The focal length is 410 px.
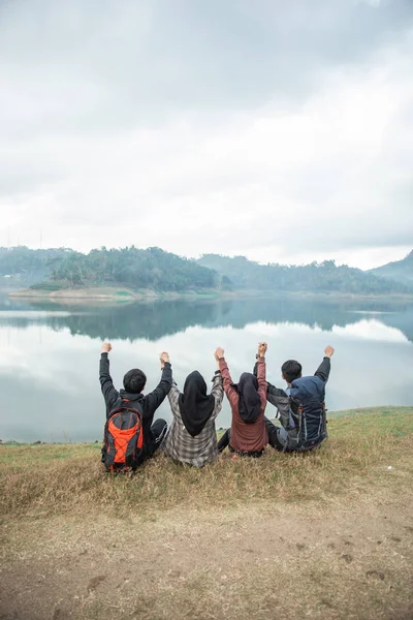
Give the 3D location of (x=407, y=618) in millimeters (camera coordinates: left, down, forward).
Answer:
(-1202, 1845, 2467)

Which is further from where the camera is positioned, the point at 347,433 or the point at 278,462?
the point at 347,433

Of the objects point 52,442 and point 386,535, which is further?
point 52,442

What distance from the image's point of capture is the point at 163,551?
3.18m

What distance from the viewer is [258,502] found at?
3928 mm

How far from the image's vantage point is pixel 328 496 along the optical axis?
13.3 ft

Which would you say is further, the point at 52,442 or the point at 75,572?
the point at 52,442

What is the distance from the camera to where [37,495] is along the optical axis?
405 cm

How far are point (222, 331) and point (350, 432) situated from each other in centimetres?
3868

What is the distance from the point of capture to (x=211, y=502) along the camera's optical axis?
390cm

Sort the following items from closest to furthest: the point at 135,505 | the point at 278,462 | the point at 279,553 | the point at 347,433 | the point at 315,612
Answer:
the point at 315,612, the point at 279,553, the point at 135,505, the point at 278,462, the point at 347,433

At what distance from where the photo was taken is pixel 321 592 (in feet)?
8.92

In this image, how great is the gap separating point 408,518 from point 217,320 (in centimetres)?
5657

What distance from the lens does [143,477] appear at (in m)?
4.31

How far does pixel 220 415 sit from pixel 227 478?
12.3 meters

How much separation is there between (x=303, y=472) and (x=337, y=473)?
0.39 meters

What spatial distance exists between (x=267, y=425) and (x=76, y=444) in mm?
7387

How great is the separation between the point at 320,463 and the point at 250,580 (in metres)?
2.22

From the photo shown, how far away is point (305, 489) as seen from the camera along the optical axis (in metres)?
4.17

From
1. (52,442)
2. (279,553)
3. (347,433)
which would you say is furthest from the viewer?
(52,442)

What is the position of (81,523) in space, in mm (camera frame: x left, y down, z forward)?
(1083, 1841, 3559)

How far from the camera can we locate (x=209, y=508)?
12.5 feet

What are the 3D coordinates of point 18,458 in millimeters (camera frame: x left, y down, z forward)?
(3780, 2972, 8266)
